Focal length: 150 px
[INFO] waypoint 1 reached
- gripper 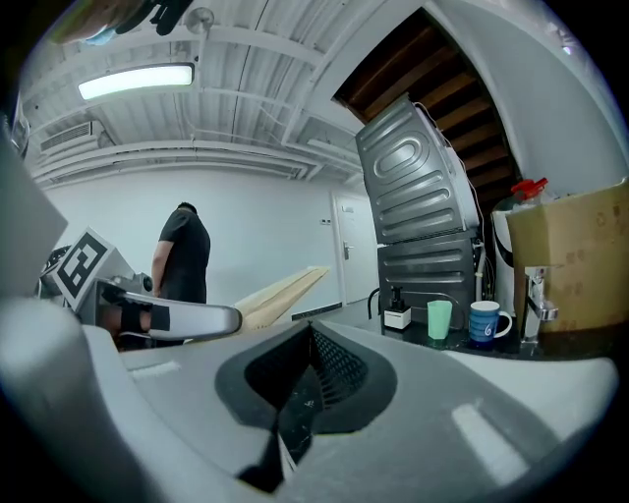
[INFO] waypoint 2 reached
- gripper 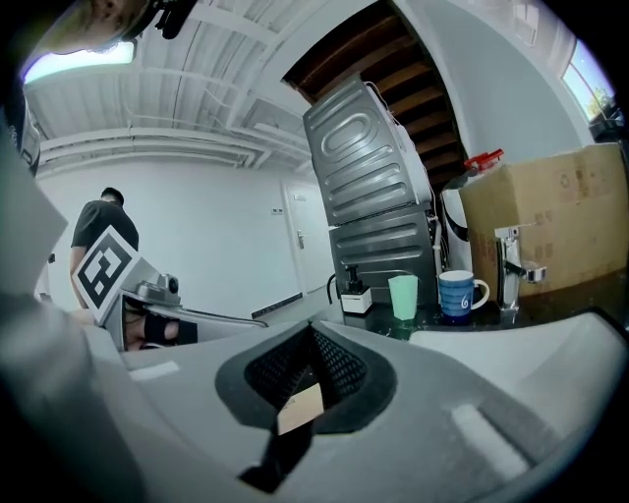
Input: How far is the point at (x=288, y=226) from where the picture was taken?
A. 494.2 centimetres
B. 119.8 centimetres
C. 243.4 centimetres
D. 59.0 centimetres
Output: C.
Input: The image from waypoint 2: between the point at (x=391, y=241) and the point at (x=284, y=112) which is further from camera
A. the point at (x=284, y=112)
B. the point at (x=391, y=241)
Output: A.
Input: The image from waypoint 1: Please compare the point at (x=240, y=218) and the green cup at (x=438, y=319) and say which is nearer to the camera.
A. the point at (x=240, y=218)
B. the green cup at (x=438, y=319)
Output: B.
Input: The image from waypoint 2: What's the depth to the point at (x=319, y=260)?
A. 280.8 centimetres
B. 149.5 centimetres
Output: A.
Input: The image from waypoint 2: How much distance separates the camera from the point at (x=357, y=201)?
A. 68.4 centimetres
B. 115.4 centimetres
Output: A.
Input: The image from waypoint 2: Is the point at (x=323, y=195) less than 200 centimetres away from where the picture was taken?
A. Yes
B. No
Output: A.
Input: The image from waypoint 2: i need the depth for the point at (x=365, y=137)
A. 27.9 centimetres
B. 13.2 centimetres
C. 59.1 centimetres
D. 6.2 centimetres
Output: C.
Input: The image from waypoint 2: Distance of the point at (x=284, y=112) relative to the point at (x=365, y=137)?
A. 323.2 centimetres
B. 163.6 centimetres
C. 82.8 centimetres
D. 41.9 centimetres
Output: B.
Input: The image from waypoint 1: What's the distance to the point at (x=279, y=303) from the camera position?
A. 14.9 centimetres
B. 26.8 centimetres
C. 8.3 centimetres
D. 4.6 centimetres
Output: A.
